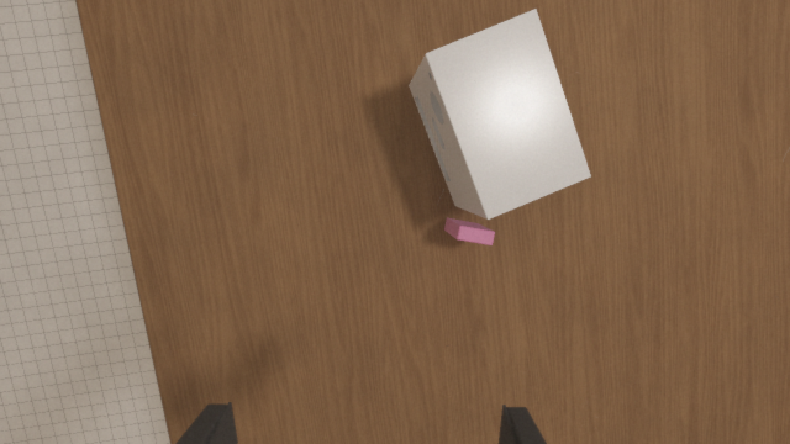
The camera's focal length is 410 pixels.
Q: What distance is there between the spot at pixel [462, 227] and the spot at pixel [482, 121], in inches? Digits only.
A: 3
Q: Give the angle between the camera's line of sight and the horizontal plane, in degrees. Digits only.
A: 81
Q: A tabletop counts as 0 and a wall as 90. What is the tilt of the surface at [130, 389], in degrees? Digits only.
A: 0
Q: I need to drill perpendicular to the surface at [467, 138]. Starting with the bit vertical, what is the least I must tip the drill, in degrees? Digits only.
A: 0
